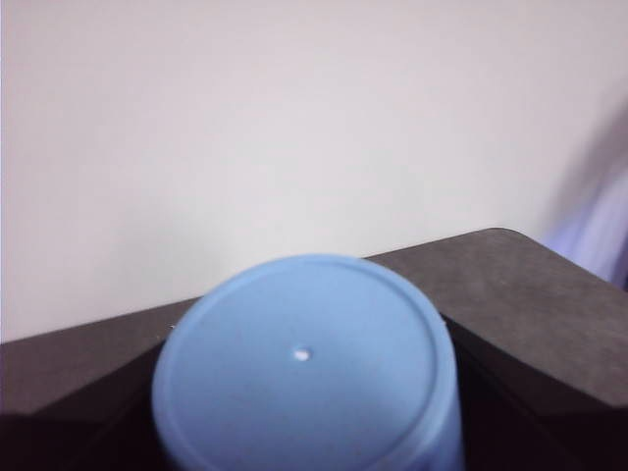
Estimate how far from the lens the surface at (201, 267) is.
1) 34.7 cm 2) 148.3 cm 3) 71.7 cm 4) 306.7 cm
3)
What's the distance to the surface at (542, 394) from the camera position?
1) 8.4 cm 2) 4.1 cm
1)
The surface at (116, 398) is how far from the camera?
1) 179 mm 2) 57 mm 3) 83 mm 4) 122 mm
3)
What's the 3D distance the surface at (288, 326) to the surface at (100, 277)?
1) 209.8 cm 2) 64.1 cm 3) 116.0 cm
2)
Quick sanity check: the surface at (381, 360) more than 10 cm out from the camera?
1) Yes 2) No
2)
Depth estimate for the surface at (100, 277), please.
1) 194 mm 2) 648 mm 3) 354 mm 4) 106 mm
2)
